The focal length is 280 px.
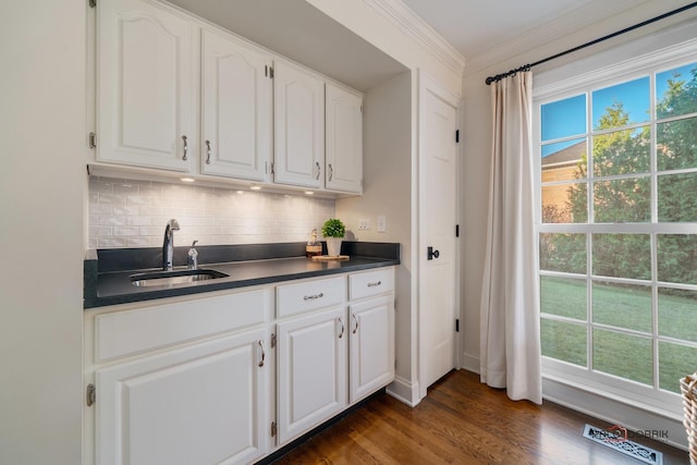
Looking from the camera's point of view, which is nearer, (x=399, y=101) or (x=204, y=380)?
(x=204, y=380)

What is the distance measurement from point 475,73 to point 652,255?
178 centimetres

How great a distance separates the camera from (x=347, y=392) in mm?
1713

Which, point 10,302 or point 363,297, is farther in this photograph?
point 363,297

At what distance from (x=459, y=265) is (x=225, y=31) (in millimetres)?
2317

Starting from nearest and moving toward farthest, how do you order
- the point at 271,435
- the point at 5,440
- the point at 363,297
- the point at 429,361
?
the point at 5,440
the point at 271,435
the point at 363,297
the point at 429,361

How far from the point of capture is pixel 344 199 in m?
2.40

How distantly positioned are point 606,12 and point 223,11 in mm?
2221

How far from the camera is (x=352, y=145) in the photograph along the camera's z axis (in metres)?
2.17

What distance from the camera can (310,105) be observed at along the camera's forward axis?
1.90 meters

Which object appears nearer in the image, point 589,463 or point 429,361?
point 589,463

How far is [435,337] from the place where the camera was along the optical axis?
7.27 feet

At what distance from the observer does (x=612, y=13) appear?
1.70 metres

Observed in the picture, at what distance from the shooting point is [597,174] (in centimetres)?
189

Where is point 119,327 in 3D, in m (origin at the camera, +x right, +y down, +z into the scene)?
(-0.79, 0.33, 0.97)

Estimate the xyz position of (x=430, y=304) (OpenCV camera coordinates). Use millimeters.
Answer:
(633, 553, 2176)

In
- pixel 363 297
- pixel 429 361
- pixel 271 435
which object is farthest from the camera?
pixel 429 361

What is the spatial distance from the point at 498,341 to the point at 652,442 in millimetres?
861

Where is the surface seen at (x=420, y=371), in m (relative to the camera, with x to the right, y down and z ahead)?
(0.51, 0.98, 2.00)

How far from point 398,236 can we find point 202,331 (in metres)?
1.35

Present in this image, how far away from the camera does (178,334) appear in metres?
1.09

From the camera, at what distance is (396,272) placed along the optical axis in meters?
2.06

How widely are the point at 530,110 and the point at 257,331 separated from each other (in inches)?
88.7
